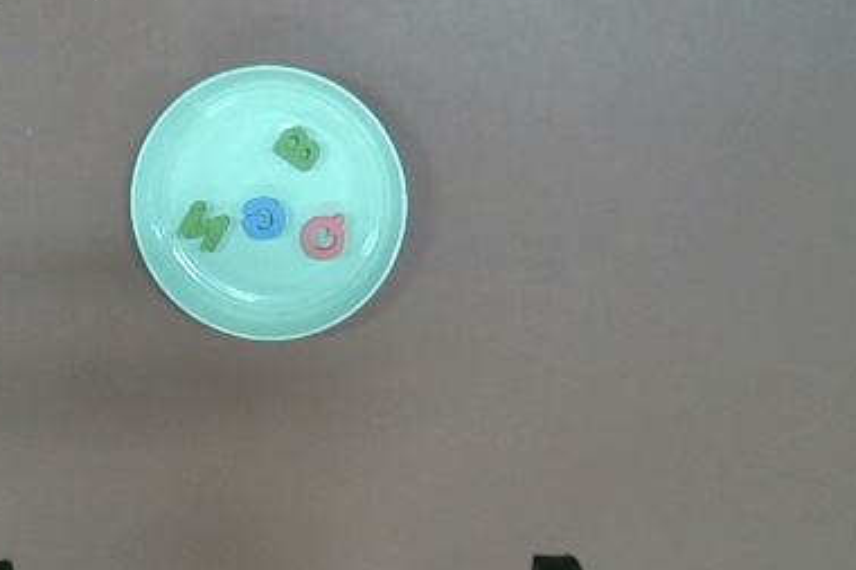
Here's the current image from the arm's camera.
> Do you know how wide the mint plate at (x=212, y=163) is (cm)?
20 centimeters
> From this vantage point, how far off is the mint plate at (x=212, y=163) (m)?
0.64 meters
